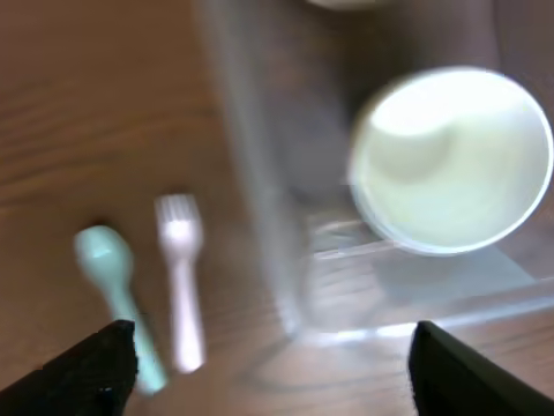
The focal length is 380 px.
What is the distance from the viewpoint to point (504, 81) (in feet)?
0.46

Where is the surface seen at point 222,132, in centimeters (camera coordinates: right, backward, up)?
(-4.2, -28.3, 5.7)

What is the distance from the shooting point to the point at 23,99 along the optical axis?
11.24 inches

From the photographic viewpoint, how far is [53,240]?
12.30 inches

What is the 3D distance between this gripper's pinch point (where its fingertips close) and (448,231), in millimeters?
105

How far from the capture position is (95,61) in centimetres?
27.6

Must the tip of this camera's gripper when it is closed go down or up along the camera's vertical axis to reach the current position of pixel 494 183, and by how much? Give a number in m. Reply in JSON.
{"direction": "up", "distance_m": 0.044}

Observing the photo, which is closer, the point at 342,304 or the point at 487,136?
the point at 487,136

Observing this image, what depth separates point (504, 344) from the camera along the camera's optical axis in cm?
30.9

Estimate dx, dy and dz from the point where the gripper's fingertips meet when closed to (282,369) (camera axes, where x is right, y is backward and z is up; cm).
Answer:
(0.8, -23.3, -10.7)

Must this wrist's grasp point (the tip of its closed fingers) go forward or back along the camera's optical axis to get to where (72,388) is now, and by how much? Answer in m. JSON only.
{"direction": "back", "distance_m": 0.025}

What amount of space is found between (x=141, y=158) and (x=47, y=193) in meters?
0.09

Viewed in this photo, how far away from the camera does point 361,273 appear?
302 mm

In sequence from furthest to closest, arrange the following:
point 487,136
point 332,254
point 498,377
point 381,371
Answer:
point 381,371
point 332,254
point 487,136
point 498,377

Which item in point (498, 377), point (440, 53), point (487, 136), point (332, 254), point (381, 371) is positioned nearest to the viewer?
point (498, 377)

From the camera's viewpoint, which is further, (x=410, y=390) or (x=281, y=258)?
(x=410, y=390)

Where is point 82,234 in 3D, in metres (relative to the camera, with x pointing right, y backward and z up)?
(-0.160, -0.302, -0.021)

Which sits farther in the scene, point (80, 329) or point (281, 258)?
point (80, 329)

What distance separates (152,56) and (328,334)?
260 millimetres

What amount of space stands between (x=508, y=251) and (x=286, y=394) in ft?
0.72

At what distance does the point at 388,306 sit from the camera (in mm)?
308

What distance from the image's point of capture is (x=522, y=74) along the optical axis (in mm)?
261

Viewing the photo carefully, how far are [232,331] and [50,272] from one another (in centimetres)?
16.7

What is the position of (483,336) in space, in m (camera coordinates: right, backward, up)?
(0.168, -0.309, -0.105)

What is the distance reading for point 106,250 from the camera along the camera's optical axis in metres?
0.30
